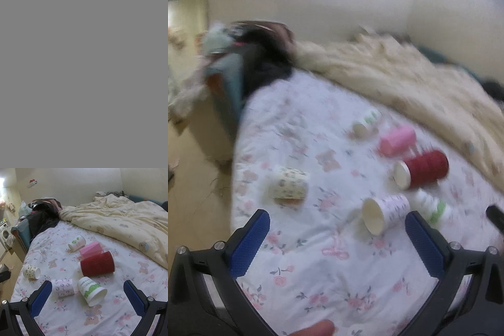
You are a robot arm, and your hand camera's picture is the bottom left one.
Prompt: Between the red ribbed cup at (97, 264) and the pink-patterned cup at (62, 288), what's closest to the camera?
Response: The pink-patterned cup

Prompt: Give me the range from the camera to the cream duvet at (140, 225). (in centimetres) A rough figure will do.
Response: 46 cm

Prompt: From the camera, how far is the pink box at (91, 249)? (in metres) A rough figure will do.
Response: 0.39 m

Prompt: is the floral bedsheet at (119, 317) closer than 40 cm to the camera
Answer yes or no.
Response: Yes

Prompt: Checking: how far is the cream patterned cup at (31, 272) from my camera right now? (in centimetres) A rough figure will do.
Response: 32 cm

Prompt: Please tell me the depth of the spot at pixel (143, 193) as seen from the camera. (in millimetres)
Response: 860 mm

